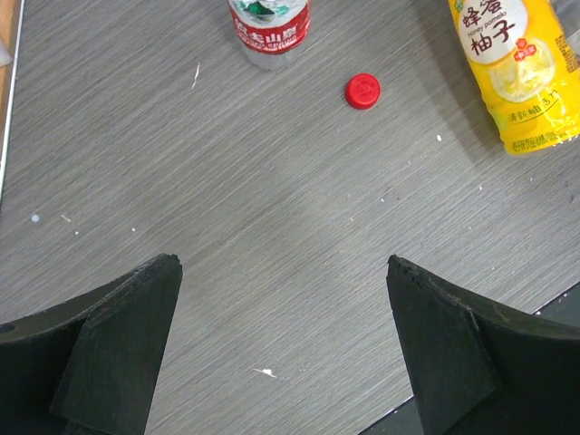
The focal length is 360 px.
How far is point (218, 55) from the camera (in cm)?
33.8
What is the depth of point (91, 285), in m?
0.340
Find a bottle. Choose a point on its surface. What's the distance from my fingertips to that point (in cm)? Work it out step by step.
Where the fingertips would meet: pixel (282, 263), depth: about 14.9 cm
Bottle: pixel (273, 27), depth: about 25.2 cm
Forward = object depth - fingertip depth = 25.2 - 14.9 = 10.3 cm
Right of the fingertips: about -0.9 cm
Down from the fingertips: about -15.5 cm
Total distance = sqrt(forward^2 + right^2 + down^2) = sqrt(10.3^2 + (-0.9)^2 + (-15.5)^2) = 18.6 cm
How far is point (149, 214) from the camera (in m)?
0.339
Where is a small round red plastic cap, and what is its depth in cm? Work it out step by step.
Pixel: (363, 88)
Edges: (362, 73), (362, 109)
Size in pixels = 109 - 73 = 36 px
Actual size: about 3.2 cm
Distance = focal length * actual size / size in pixels = 360 * 3.2 / 36 = 32.0 cm
